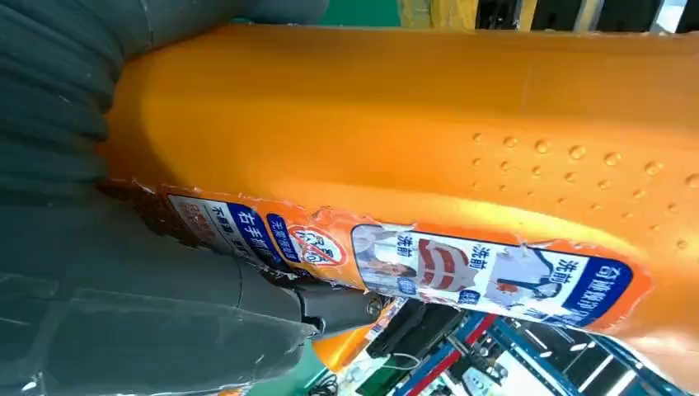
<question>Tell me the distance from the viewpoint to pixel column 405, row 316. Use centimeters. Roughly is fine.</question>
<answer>Approximately 91 cm.</answer>
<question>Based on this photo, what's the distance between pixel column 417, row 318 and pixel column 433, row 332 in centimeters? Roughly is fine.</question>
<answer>Approximately 8 cm.</answer>
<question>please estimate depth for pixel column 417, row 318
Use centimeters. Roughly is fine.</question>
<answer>Approximately 91 cm.</answer>
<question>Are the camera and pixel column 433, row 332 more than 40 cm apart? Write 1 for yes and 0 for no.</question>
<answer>1</answer>
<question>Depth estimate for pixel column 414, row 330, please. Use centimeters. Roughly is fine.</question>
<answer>Approximately 95 cm.</answer>
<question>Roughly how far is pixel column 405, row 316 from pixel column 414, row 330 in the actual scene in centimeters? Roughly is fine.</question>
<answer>Approximately 7 cm.</answer>
